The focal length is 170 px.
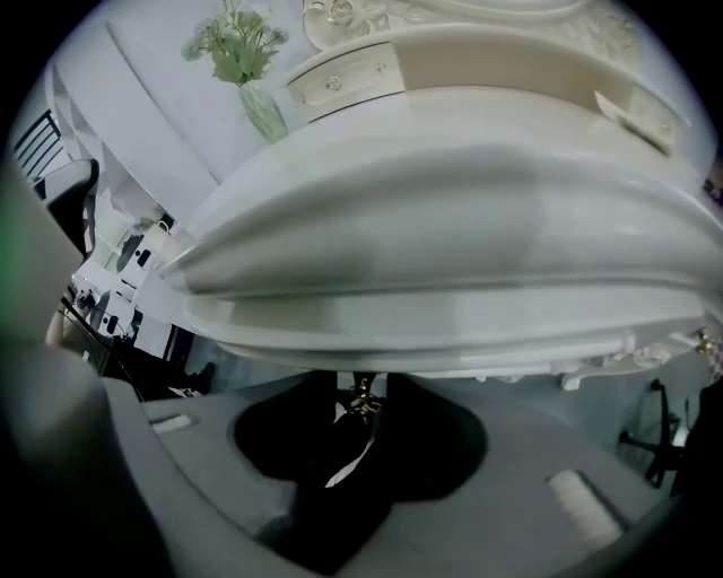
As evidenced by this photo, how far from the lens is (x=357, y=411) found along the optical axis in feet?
0.300

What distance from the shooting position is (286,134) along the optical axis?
0.246 meters
